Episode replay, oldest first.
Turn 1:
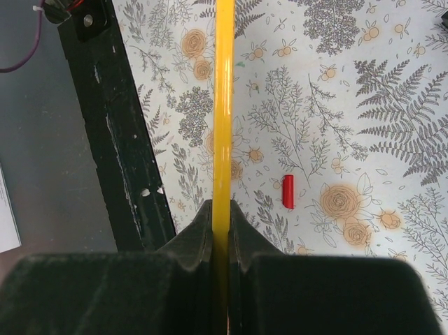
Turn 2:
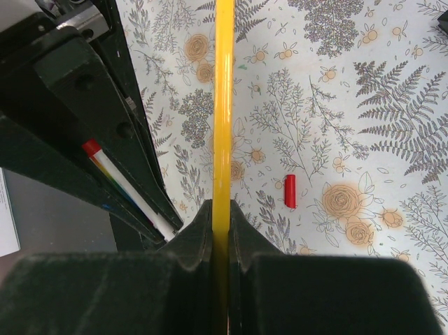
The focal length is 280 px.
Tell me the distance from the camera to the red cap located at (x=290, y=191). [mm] about 343 millimetres
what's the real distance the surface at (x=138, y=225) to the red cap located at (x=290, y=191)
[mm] about 222 millimetres
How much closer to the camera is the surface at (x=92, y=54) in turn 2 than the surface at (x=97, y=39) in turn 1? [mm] 350 millimetres
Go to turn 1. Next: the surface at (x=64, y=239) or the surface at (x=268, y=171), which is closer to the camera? the surface at (x=268, y=171)
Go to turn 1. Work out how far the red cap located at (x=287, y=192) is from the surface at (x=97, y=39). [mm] about 399 millimetres
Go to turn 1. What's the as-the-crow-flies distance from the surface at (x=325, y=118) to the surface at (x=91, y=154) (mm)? about 383 millimetres
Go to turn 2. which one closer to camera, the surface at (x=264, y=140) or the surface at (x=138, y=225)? the surface at (x=138, y=225)
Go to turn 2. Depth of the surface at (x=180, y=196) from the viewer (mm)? about 411 millimetres
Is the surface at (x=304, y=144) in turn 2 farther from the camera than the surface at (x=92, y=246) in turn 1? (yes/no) no
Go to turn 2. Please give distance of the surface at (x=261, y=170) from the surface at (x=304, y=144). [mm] about 63 millimetres
